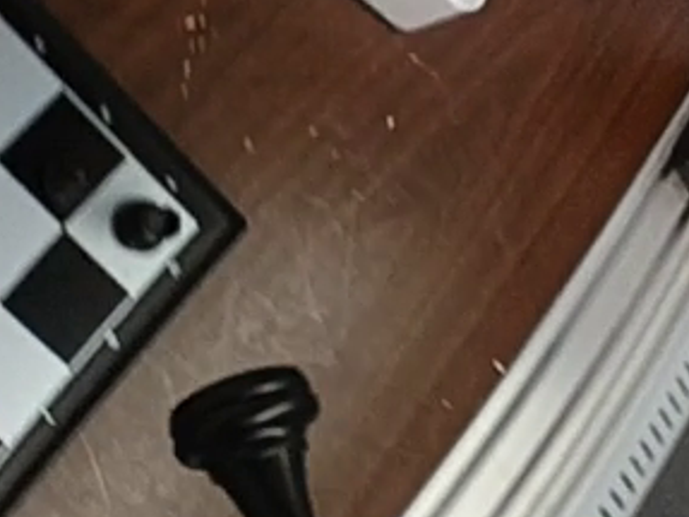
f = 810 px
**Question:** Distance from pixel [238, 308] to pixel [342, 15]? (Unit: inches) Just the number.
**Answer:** 4.9

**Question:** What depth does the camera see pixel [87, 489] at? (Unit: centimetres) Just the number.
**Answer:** 26.2

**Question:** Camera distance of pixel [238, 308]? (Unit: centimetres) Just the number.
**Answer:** 29.3

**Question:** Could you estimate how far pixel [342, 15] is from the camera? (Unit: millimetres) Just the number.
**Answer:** 316

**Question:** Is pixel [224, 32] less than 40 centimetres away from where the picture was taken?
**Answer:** yep

